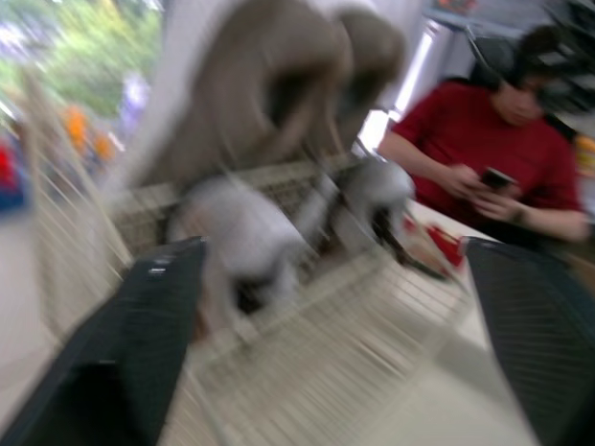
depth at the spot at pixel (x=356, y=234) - 10.7in
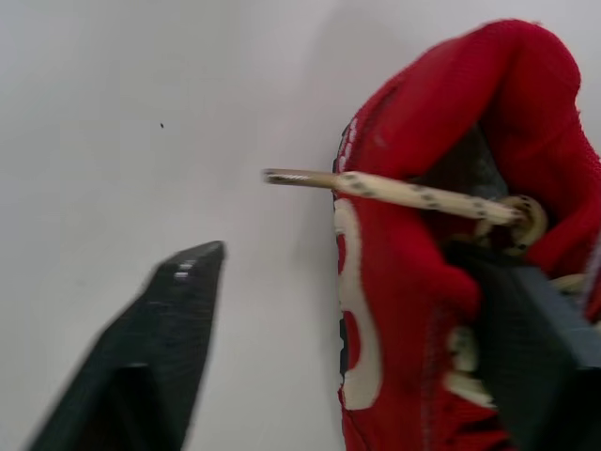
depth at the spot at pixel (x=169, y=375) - 2.5in
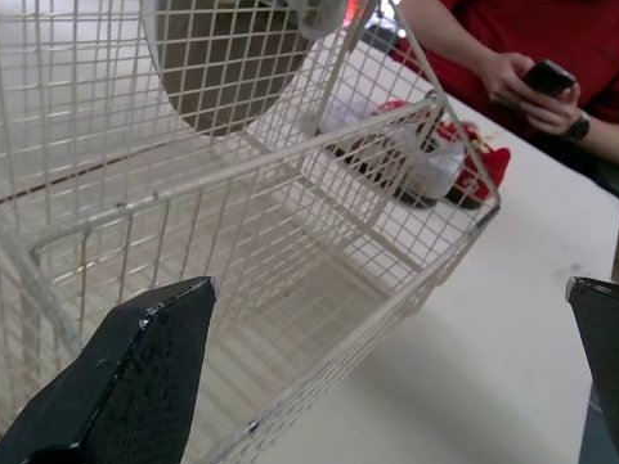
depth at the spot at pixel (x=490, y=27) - 42.3in
